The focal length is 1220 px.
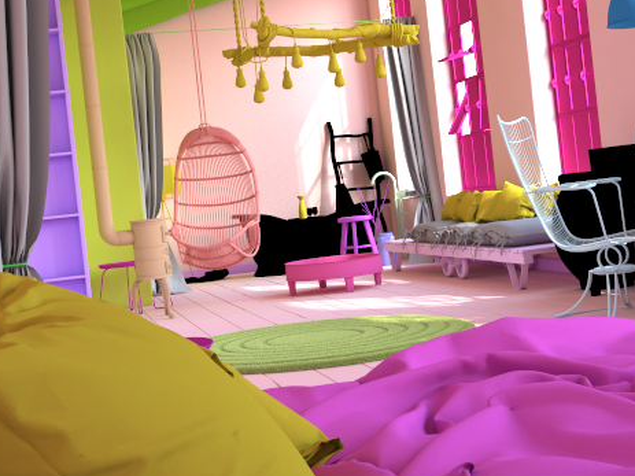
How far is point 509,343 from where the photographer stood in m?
3.36

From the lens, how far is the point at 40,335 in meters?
1.64

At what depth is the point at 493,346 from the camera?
3355 millimetres

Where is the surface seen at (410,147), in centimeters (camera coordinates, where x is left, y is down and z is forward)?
(-102, -100, 1338)

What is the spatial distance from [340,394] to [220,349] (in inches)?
174

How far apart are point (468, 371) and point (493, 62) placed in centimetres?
869

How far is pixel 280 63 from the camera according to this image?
1503 centimetres

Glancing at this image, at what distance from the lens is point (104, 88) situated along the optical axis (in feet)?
37.3

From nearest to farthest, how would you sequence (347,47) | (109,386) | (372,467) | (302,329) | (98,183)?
(109,386) < (372,467) < (302,329) < (98,183) < (347,47)

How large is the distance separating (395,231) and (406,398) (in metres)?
12.3

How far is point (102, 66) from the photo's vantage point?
11356 millimetres

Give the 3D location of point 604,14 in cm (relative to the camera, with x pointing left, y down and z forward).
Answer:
(-215, -168, 912)

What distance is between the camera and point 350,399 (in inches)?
112

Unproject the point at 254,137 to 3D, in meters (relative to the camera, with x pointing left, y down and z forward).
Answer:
(0.78, -1.24, 14.98)

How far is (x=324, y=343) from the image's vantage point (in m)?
6.85

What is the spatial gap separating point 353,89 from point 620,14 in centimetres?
831

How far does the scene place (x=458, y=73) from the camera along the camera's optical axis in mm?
12967

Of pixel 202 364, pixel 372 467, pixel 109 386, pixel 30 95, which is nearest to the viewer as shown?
pixel 109 386

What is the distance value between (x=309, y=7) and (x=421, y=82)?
237 centimetres

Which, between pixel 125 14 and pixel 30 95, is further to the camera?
pixel 125 14

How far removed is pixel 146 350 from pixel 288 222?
1197cm

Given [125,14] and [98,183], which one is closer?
[98,183]

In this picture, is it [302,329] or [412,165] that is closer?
[302,329]
